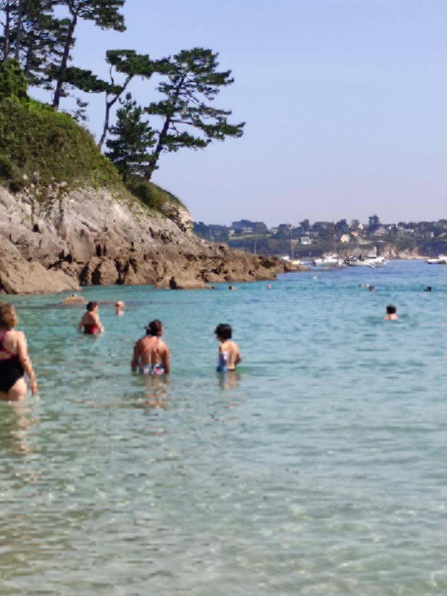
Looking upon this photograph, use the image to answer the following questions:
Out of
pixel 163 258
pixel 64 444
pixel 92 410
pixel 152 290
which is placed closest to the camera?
pixel 64 444

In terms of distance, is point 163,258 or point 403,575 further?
point 163,258

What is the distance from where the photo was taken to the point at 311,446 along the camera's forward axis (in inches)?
503

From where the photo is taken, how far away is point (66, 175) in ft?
248

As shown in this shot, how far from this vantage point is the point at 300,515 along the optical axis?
9.22 meters

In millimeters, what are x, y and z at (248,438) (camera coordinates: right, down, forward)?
(322, 1788, 13434)

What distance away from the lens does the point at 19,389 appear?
51.1 ft

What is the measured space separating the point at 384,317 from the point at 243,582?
35982 millimetres

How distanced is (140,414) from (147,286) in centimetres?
5370

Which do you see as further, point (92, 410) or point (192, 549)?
point (92, 410)

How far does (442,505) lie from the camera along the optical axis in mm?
9507

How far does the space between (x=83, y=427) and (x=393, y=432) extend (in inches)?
162

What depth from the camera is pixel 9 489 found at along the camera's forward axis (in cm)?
1027

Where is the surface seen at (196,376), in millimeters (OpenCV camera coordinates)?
(-531, 1536, 20730)

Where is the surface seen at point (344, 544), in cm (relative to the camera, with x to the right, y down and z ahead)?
(94, 192, 825)

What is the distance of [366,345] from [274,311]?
18.3 m

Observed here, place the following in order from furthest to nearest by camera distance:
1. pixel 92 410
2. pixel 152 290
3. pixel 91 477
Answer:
pixel 152 290 > pixel 92 410 > pixel 91 477

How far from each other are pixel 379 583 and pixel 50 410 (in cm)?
915

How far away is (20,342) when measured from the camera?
49.3 ft

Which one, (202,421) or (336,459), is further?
(202,421)

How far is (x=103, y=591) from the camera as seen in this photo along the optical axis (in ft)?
23.2

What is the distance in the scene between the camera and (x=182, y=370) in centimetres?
2187

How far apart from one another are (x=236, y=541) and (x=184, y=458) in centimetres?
371
